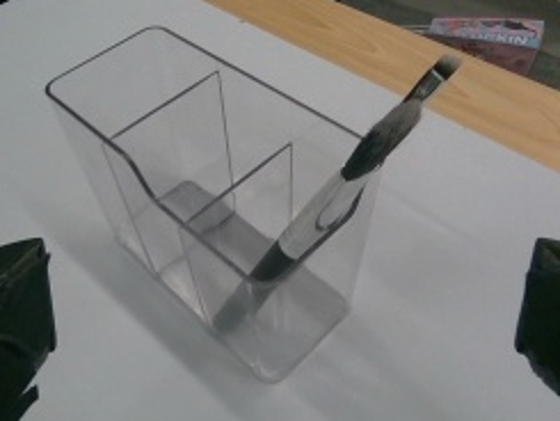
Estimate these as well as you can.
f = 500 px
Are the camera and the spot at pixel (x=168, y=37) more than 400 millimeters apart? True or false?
False.
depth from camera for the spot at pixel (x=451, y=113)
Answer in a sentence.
The camera's distance to the spot at pixel (x=451, y=113) comes out to 364 millimeters.
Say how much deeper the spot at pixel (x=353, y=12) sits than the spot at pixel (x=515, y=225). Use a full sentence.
The depth of the spot at pixel (x=353, y=12) exceeds that of the spot at pixel (x=515, y=225) by 179 millimeters.
